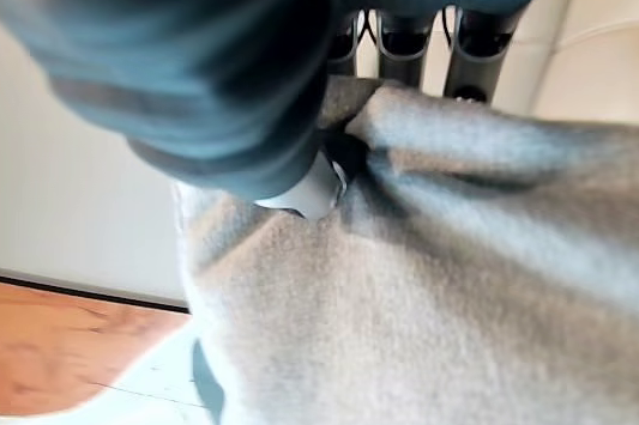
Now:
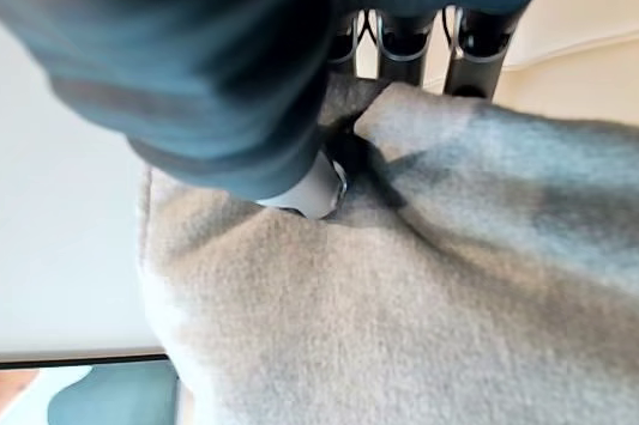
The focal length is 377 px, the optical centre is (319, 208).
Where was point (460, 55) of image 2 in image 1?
on the gripper
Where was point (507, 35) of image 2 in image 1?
on the gripper
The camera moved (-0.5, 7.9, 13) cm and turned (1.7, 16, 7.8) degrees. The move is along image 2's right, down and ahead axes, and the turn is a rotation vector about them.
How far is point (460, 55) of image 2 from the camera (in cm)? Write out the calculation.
Same point in image 1: it moves with the camera, so can't triangulate
Estimated depth ≈ 11.7 cm
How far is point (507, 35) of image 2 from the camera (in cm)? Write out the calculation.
Same point in image 1: it moves with the camera, so can't triangulate
Estimated depth ≈ 11.3 cm
